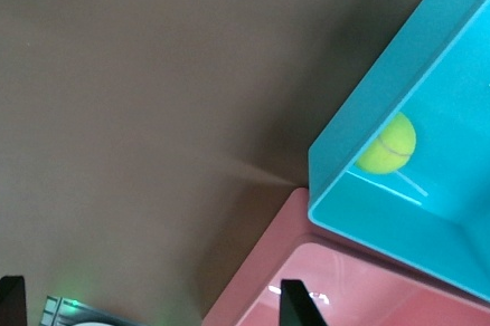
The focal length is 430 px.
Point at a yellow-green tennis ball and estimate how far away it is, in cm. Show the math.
Location: (389, 151)
Edges: (371, 172), (412, 126)
Span in the image = √((412 − 371)² + (172 − 126)²) = 62 px
Actual span ≈ 5.7 cm
Distance = focal length × actual span / span in the image = 430 × 5.7 / 62 = 39.5 cm
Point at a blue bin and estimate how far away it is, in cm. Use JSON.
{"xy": [456, 213], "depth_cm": 50.3}
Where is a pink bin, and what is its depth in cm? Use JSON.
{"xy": [367, 296], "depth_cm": 58.9}
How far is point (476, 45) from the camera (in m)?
0.40
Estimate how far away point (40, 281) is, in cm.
65.4
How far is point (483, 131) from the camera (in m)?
0.44
